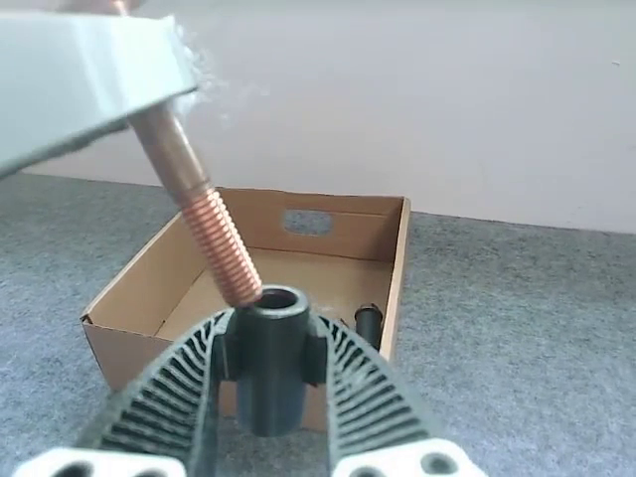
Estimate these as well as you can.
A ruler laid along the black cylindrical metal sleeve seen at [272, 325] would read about 3.9 centimeters.
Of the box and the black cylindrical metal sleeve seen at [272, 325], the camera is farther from the box.
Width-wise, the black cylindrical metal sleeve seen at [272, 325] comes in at 1.5 centimeters.
